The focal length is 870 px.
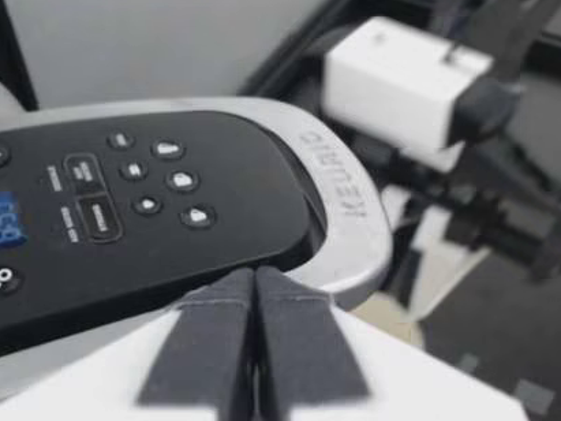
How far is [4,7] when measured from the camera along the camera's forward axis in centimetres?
44.6

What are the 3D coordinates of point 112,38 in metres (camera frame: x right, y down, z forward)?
(-0.105, -0.107, 0.548)

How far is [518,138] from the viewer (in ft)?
2.128

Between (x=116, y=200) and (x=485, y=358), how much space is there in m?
0.337

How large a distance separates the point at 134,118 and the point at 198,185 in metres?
0.040

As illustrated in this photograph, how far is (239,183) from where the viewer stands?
274 millimetres

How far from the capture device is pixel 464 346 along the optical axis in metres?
0.539

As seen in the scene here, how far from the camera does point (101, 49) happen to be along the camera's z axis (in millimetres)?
543

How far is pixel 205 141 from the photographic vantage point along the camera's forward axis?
0.941ft

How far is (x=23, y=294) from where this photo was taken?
0.234 metres

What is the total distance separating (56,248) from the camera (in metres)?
0.246

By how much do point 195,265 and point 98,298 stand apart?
0.029m

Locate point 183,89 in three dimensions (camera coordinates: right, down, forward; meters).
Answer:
(-0.071, -0.088, 0.641)

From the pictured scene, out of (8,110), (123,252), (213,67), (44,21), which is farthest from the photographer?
(213,67)

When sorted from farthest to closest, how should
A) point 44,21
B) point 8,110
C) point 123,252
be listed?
point 44,21 > point 8,110 > point 123,252

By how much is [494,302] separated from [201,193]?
0.338 meters

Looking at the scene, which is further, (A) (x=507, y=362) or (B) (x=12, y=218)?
(A) (x=507, y=362)

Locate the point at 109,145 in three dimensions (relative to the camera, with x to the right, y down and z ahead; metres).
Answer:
(-0.055, -0.021, 0.279)

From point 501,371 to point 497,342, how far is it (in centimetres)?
2.0

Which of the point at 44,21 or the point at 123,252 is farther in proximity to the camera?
the point at 44,21

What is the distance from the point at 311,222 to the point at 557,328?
0.326 meters

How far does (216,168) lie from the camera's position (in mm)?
277
